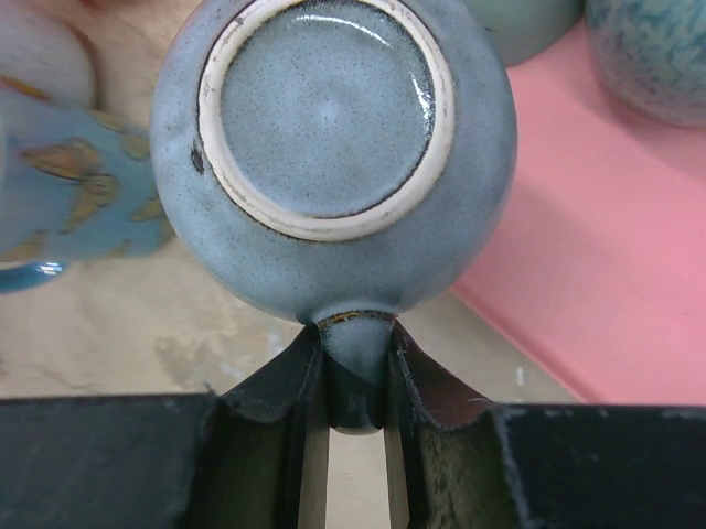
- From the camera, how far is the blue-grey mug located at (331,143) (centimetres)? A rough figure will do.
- 9 centimetres
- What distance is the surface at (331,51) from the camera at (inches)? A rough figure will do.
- 3 inches
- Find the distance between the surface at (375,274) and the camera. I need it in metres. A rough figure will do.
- 0.10 metres
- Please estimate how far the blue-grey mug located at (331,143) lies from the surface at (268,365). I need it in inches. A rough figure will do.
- 2 inches
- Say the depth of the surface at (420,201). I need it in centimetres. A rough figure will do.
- 9 centimetres
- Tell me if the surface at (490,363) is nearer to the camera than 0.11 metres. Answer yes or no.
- no
